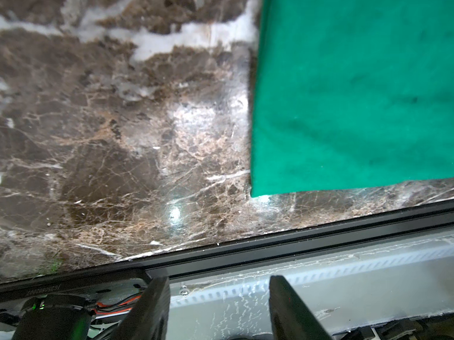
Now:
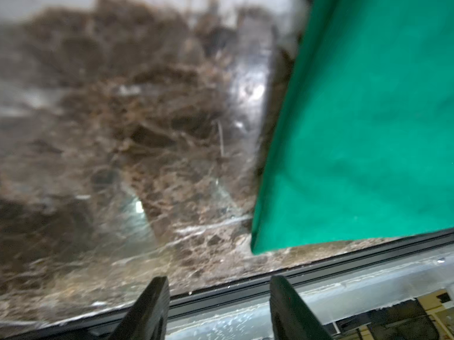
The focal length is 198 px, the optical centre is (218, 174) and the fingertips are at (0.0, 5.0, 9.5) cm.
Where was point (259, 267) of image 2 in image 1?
[271, 224]
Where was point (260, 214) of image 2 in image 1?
[251, 160]
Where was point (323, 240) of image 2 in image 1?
[304, 188]
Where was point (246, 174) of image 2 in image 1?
[247, 134]
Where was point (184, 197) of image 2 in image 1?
[210, 151]
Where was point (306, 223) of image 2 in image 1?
[285, 170]
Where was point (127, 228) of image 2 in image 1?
[177, 173]
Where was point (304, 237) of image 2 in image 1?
[287, 184]
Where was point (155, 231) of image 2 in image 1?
[193, 177]
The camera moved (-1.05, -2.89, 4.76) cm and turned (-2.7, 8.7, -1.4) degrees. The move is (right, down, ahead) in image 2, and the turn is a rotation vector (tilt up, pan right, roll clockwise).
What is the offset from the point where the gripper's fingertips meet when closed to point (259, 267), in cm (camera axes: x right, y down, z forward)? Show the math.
In image 1: (271, 224)
Lens distortion: small
Without the rotation = (271, 224) rotated by (2.7, -8.7, 1.4) degrees = (238, 214)
Parallax in y = 214 - 267 = -53 px
Pixels from centre = 214 - 174 = 40 px
Depth = (focal length × move down - pixels from centre × move ahead) / parallax = (198 × (-2.89) - 40 × 4.76) / (-53) = (-572.22 - 190.4) / (-53) = -762.62 / (-53) = 14.4 cm
Right of the camera ≈ 3.0 cm
Down from the camera ≈ 6.3 cm
From the fingertips = (right, down, depth) - fingertips = (3.0, 6.3, 14.4) - (0.0, 5.0, 9.5) = (3.0, 1.3, 4.9) cm
Would closing now pinch that exact spot? no
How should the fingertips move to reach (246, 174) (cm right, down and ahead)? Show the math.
In image 1: (247, 134)
Lens distortion: small, but non-square pixels can throw off triangulation
Depth ≈ 7.6 cm
Right of the camera = (x - centre x) × depth / focal length = (246 - 218) × 7.6 / 198 = 1.1 cm
Down from the camera = (y - centre y) × depth / focal length = (174 - 174) × 7.6 / 198 = 0.0 cm
From the fingertips = (right, down, depth) - fingertips = (1.1, 0.0, 7.6) - (0.0, 5.0, 9.5) = (1.1, -5.0, -1.9) cm
Would closing now pinch that exact spot? no
